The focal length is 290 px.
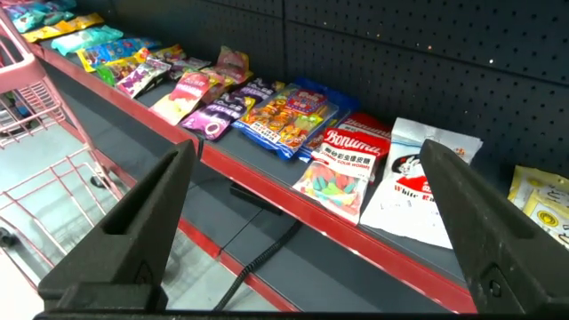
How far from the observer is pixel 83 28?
3.656 ft

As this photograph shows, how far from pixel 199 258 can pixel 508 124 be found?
3.042ft

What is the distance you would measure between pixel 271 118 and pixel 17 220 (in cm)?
115.4

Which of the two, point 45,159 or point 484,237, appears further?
point 45,159

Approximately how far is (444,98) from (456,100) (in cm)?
2.1

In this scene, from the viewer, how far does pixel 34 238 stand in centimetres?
106.4

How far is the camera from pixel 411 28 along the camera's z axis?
0.531 metres

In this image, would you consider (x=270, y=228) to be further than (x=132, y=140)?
No

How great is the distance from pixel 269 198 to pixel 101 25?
1106 millimetres

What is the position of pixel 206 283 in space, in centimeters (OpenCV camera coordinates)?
(-25.3, 39.2, 94.0)

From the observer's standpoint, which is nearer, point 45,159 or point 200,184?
point 200,184

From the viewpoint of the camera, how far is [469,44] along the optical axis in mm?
494

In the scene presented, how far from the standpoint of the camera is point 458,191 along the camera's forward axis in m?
0.098

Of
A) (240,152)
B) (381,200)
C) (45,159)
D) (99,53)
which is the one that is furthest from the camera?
(45,159)

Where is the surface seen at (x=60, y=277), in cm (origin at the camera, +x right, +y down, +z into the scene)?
(-5.1, 2.6, 6.6)

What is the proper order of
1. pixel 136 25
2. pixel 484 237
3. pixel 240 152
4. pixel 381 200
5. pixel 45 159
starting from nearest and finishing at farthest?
pixel 484 237 < pixel 381 200 < pixel 240 152 < pixel 136 25 < pixel 45 159

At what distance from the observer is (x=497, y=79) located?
0.505 metres

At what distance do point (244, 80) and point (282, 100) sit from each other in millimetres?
180

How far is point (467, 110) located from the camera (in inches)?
22.05

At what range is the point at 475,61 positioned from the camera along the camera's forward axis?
0.506 m

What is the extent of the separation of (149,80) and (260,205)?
0.508 m

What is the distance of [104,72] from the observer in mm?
823

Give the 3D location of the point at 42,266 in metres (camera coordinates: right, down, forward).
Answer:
(-0.824, 0.355, 0.990)
